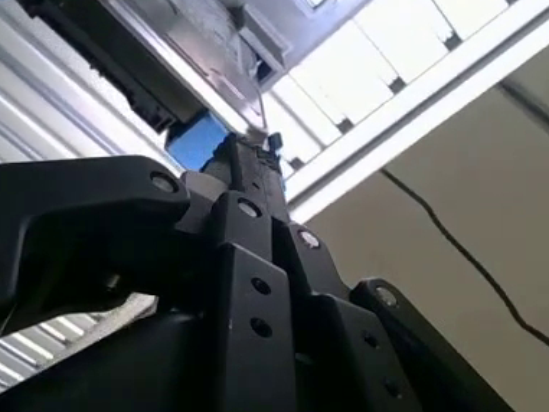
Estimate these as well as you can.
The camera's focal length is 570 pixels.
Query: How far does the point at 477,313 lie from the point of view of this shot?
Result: roughly 131.0 centimetres
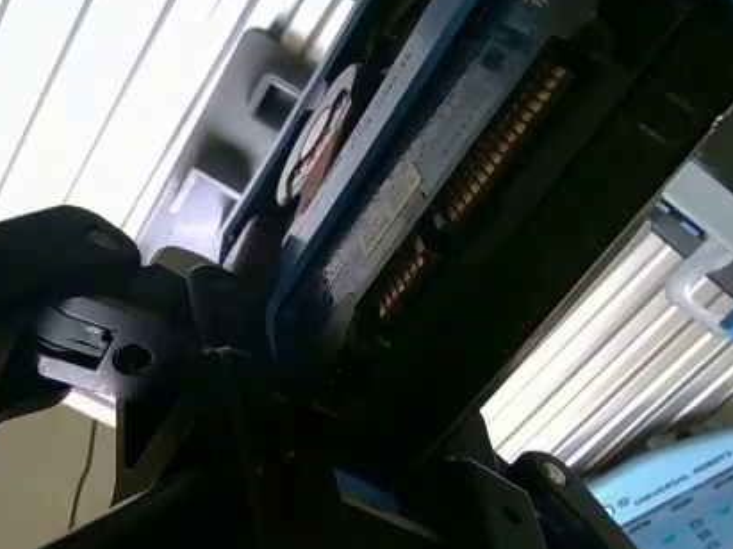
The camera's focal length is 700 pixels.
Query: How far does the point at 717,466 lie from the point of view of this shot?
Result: roughly 55.7 centimetres
